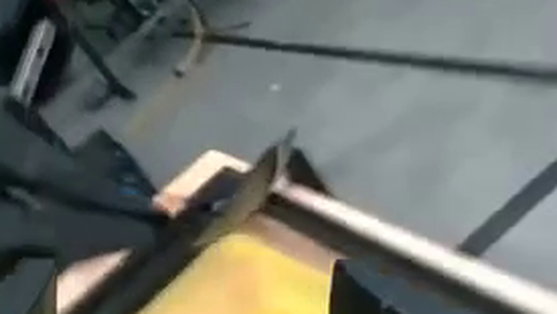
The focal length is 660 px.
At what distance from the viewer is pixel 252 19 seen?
409.6 centimetres

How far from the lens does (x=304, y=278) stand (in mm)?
454

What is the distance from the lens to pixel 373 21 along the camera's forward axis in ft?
10.155

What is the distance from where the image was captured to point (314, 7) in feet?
11.994

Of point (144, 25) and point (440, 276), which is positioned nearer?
point (440, 276)

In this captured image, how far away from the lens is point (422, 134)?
7.180ft

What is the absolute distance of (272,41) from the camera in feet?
11.866

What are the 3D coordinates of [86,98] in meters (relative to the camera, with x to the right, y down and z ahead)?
(-1.351, -0.417, 4.510)

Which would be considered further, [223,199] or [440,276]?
[223,199]

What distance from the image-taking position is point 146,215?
23.4 cm

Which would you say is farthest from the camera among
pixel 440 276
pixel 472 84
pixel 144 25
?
pixel 144 25

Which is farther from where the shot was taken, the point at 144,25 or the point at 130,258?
the point at 144,25

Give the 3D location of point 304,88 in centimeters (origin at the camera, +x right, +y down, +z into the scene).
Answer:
(9.9, -29.5, 294.0)

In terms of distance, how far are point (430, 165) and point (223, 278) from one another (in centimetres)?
159.9

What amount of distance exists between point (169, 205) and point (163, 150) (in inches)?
97.88

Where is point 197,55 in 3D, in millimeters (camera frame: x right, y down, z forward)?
(-504, -619, 4050)

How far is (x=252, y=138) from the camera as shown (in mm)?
2794

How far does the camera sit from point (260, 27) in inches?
154.14

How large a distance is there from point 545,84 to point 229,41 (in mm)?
2210

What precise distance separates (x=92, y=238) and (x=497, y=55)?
227.4cm

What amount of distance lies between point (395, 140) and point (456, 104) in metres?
0.214

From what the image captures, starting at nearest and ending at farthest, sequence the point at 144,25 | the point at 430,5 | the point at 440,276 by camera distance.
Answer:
the point at 440,276 < the point at 430,5 < the point at 144,25

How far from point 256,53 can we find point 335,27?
48.1 centimetres
